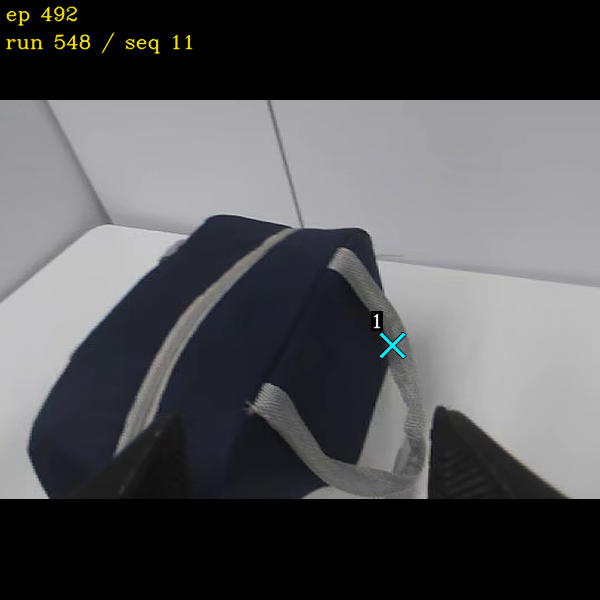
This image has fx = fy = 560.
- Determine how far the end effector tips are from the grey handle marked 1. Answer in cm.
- around 24.8 centimetres
